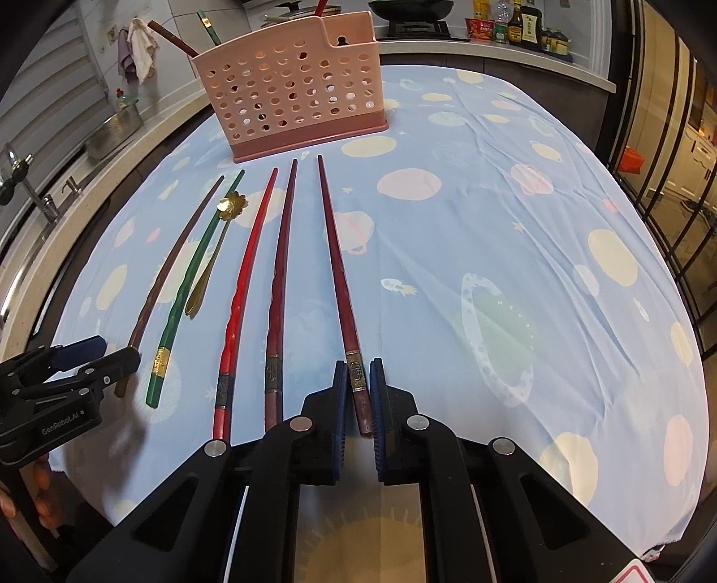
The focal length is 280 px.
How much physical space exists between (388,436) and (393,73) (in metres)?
0.568

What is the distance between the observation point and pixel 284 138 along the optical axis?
257 millimetres

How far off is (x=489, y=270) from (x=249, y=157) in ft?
0.912

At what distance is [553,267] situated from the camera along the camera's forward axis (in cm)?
14.2

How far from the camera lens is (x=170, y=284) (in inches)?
7.16

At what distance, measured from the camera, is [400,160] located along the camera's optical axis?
220 millimetres

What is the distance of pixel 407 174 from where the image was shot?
20.7 cm

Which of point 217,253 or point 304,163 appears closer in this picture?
point 217,253

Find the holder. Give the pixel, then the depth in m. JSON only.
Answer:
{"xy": [291, 85], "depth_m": 0.210}

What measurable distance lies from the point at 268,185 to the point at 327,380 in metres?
0.183

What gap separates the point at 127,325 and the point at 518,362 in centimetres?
27.1

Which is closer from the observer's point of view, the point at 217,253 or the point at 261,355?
the point at 261,355

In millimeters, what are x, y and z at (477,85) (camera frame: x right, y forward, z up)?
(212, 356, 389)

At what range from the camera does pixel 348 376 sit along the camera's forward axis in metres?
0.125

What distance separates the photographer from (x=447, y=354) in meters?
0.126

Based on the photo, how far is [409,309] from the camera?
0.466ft

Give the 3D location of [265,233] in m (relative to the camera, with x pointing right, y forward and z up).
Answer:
(-0.070, 0.192, 0.050)

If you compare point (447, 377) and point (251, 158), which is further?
point (251, 158)
